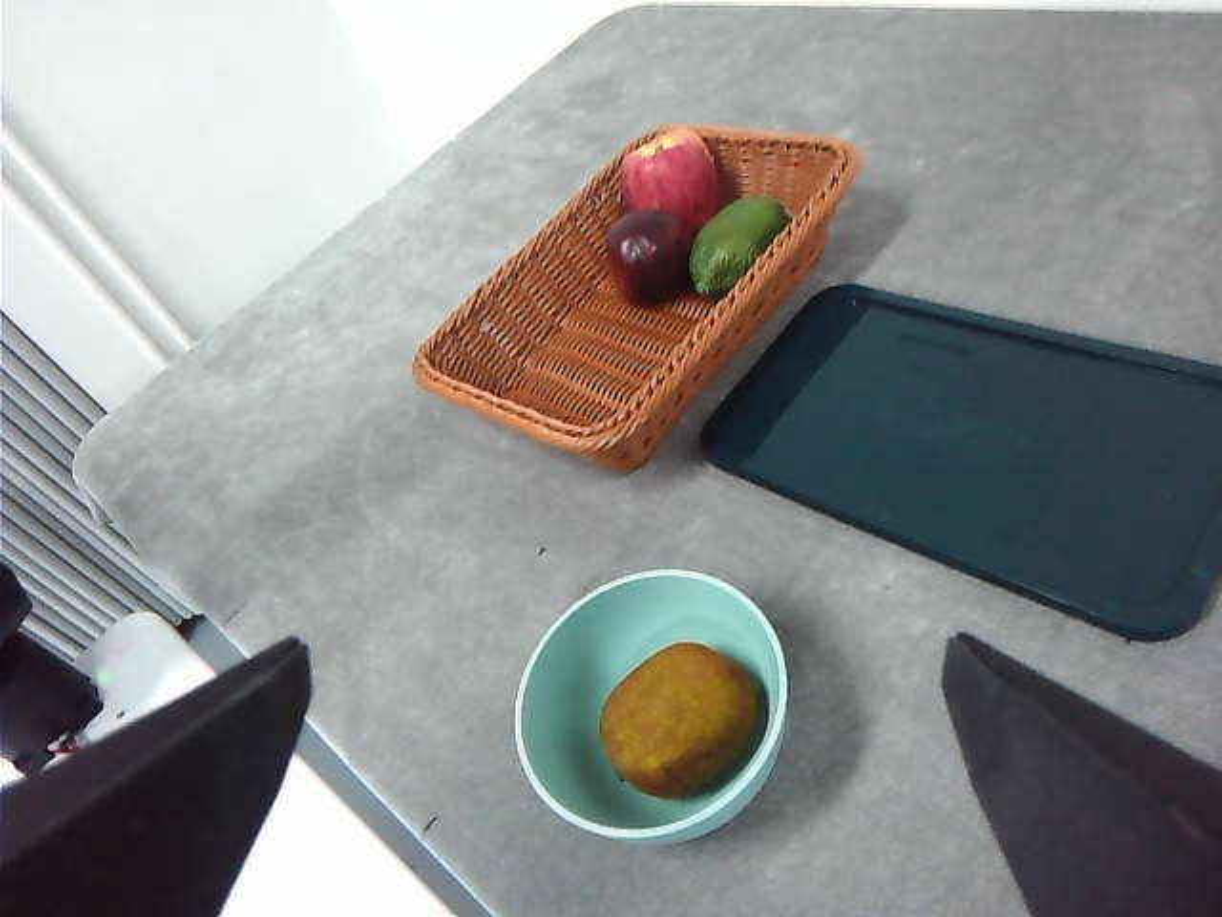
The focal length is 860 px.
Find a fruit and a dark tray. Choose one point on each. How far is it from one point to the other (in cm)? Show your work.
Fruit: at (684, 719), depth ≈ 36.3 cm
Dark tray: at (991, 447), depth ≈ 45.2 cm
Difference across the image ≈ 20.3 cm
Depth difference = 45.2 − 36.3 = 8.9 cm
Distance = √(difference across the image² + depth difference²) = √(20.3² + 8.9²) = 22.2 cm
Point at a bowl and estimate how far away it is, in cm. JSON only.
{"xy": [566, 761], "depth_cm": 37.9}
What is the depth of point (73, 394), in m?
1.319
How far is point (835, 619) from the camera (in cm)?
42.1
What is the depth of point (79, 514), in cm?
136.2
